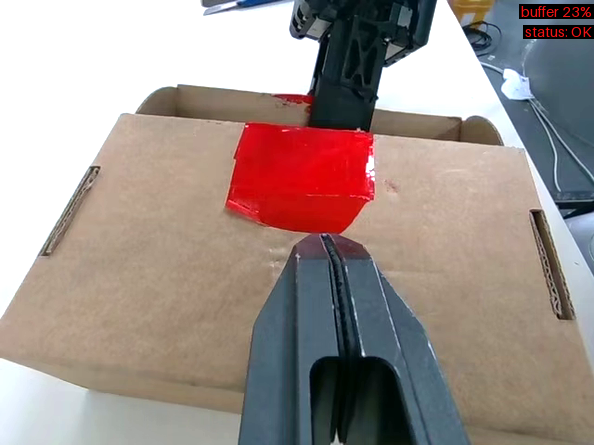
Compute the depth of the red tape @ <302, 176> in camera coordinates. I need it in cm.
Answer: 12.0 cm from the camera.
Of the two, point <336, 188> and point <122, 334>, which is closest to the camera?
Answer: Point <122, 334> is closer to the camera.
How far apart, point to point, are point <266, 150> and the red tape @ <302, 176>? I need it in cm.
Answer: Roughly 1.7 cm in a straight line.
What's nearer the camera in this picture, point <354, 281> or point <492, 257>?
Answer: Point <354, 281>, I think.
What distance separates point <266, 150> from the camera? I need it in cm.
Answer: Approximately 12.7 cm.
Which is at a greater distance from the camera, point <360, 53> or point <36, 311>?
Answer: I'd go with point <360, 53>.
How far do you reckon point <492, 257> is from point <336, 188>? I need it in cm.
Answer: Close to 5.1 cm.
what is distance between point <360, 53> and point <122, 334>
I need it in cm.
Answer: It comes to 14.7 cm.
